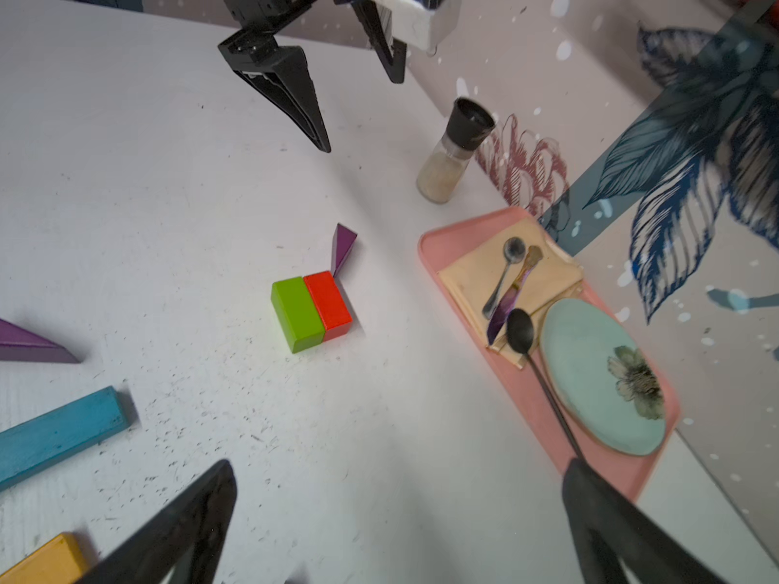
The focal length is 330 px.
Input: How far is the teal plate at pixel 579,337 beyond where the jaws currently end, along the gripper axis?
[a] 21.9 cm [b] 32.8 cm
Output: b
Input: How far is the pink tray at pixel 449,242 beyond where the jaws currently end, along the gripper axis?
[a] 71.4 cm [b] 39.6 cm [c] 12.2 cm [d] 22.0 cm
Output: b
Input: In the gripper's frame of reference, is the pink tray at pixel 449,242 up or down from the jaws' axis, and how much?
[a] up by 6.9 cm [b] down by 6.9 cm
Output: b
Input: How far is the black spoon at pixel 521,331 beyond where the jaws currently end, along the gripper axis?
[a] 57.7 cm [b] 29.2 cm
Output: b
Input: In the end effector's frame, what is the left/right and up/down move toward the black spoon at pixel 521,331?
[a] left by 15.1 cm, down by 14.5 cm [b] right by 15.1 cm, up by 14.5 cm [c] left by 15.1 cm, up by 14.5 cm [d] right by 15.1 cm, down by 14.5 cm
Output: d
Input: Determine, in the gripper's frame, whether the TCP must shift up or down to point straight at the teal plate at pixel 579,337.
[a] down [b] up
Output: a
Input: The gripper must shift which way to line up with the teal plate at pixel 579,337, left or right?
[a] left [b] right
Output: b
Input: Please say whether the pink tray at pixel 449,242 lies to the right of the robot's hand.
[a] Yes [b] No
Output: a
